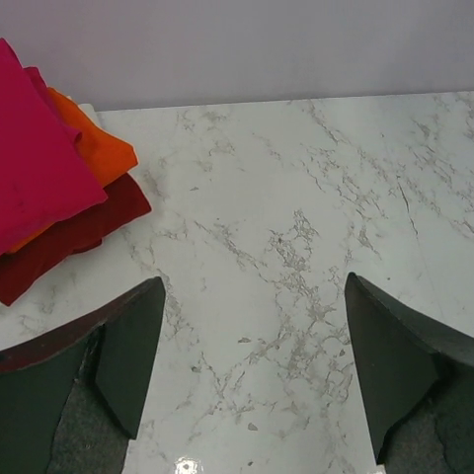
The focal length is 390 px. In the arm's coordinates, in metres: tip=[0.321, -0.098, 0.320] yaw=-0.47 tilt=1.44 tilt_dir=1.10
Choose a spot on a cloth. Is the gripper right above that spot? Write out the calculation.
Cloth: at (5, 147)
Going straight down, the gripper lands at: (254, 411)
Offset right in the picture ~ -0.241 m
Offset up in the picture ~ 0.211 m
Picture right, in the arm's axes = (cos(yaw), sin(yaw)) = (cos(-0.47), sin(-0.47)) = (0.892, -0.453)
Picture up, in the arm's axes = (-sin(yaw), cos(yaw)) = (0.453, 0.892)
Move = offset right * picture right + offset up * picture up = -0.241 * (0.892, -0.453) + 0.211 * (0.453, 0.892) = (-0.119, 0.297) m
Target = tip + move = (0.321, -0.098) + (-0.119, 0.297) = (0.202, 0.199) m
Distance to move = sqrt((-0.119)**2 + 0.297**2) = 0.320 m
Lined up (within 0.02 m)? 0.320 >= 0.02, so no
